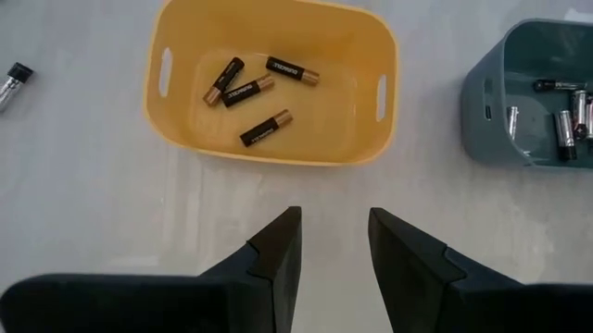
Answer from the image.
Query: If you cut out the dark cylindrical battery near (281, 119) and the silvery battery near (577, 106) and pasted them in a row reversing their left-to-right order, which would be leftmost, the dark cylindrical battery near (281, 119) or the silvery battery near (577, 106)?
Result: The silvery battery
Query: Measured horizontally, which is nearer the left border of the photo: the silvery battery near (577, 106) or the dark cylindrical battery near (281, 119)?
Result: The dark cylindrical battery
